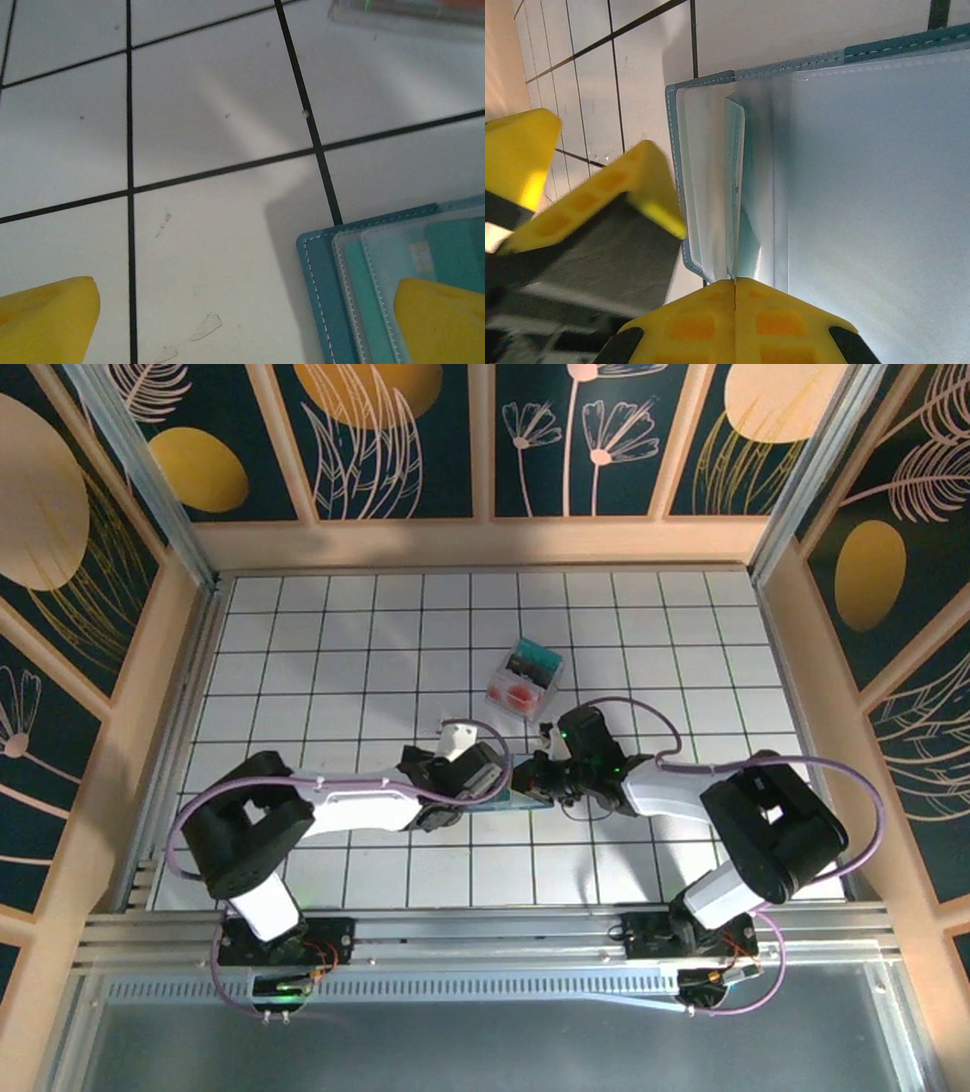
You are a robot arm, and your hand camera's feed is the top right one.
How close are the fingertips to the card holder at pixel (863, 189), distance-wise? Distance is 5 centimeters.
